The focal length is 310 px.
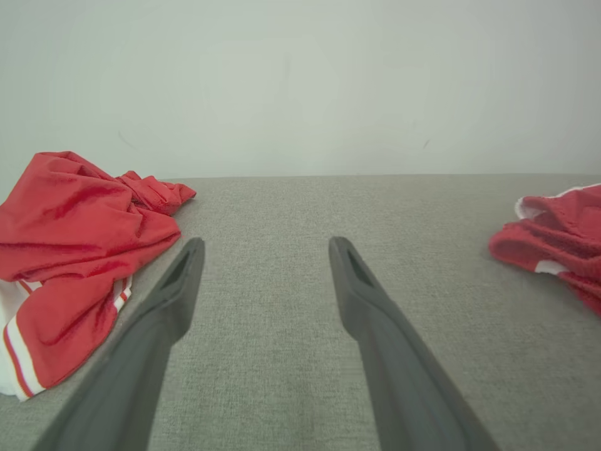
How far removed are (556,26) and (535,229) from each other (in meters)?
0.488

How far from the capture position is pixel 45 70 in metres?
0.483

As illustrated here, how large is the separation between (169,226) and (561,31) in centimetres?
68.7

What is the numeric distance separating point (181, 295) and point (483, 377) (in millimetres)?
189

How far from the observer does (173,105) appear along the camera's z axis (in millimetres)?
534

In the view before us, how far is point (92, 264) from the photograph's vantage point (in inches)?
8.33

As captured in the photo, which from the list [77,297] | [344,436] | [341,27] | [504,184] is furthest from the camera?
[341,27]

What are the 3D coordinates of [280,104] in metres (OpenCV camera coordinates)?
(-0.038, -0.218, 0.550)

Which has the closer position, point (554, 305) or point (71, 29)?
point (554, 305)

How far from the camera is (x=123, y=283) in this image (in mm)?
222

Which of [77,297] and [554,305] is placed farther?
[554,305]

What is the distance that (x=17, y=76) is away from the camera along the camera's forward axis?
1.577 ft

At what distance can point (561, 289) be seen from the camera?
0.243 meters

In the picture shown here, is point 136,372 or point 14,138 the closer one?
point 136,372

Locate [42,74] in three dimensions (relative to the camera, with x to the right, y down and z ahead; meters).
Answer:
(-0.463, -0.277, 0.485)

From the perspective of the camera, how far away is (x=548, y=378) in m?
0.185

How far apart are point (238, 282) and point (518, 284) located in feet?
0.712

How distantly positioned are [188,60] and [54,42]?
0.237 metres

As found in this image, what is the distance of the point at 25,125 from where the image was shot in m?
0.520

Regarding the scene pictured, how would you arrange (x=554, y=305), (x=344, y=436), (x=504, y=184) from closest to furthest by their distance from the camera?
(x=344, y=436), (x=554, y=305), (x=504, y=184)

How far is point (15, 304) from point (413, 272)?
32.6 cm

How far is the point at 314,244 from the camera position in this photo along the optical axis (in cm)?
28.3

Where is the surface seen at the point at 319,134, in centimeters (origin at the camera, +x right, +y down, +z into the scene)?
(3.4, -17.1, 58.3)
